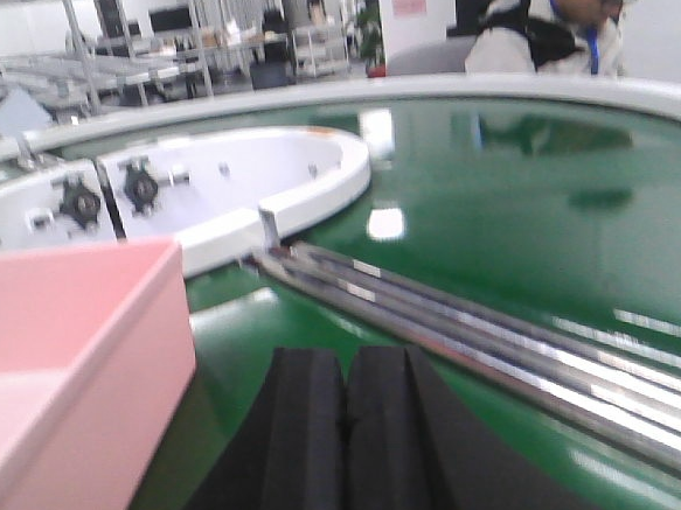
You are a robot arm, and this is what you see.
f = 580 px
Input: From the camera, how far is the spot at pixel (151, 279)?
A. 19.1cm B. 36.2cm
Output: B
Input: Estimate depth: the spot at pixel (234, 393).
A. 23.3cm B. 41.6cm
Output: B
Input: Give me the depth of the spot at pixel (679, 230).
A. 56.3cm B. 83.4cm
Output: A
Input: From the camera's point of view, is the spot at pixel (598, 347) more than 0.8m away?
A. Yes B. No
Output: B
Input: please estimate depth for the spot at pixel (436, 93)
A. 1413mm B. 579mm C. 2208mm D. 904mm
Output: A
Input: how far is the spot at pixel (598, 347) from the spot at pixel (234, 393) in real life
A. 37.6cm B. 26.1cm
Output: B
